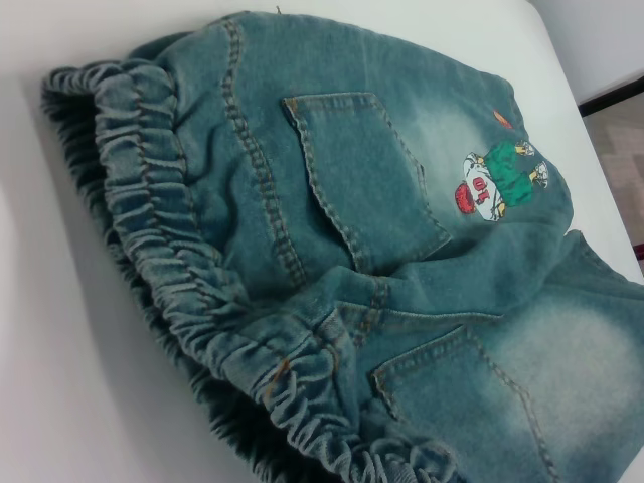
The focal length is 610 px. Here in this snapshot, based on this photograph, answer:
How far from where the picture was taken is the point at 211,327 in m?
0.225

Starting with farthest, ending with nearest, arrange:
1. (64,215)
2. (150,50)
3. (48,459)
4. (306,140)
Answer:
(306,140) > (150,50) > (64,215) > (48,459)

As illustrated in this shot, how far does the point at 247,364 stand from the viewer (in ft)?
0.711

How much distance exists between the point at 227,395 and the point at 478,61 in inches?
18.98

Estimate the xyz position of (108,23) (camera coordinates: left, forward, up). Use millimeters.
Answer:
(91, 273, 98)

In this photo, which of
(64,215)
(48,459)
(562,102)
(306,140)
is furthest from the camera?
(562,102)

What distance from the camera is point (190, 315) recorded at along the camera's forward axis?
0.734ft

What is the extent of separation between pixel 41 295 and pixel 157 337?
4.3 cm

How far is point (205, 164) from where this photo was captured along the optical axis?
0.864ft

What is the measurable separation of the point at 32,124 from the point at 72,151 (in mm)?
18

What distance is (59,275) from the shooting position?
218 mm

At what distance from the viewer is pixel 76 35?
258 mm

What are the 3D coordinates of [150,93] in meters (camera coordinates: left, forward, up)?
(0.065, 0.242, 0.060)

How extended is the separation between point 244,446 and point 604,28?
81.3 cm

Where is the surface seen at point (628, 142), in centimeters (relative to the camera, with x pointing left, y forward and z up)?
(-194.1, 383.8, 64.4)

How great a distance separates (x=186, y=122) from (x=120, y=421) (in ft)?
0.400

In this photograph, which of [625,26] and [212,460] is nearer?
[212,460]

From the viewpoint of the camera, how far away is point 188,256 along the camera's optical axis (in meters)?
0.234

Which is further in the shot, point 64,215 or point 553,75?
point 553,75

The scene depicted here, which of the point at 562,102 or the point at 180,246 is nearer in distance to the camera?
the point at 180,246

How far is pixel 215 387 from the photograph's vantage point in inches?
9.04

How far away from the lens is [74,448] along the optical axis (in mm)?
203

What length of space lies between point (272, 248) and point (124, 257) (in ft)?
0.229
